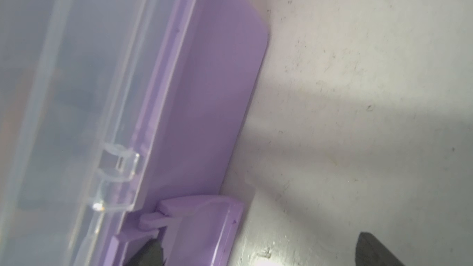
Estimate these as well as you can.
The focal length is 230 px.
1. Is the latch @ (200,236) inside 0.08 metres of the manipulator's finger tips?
yes
